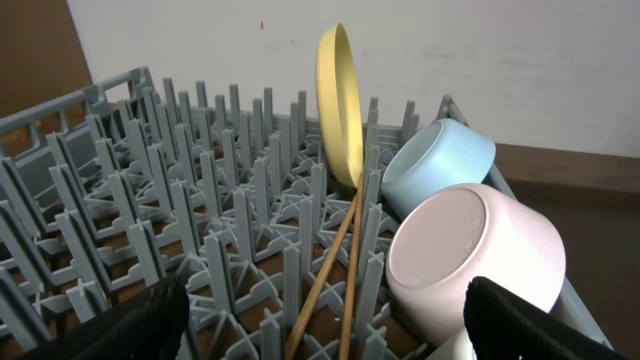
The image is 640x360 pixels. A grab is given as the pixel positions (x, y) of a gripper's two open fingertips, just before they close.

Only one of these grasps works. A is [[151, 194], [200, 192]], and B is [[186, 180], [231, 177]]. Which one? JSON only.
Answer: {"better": "B", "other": "misses"}

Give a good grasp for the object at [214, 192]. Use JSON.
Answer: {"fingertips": [[193, 183], [225, 176]]}

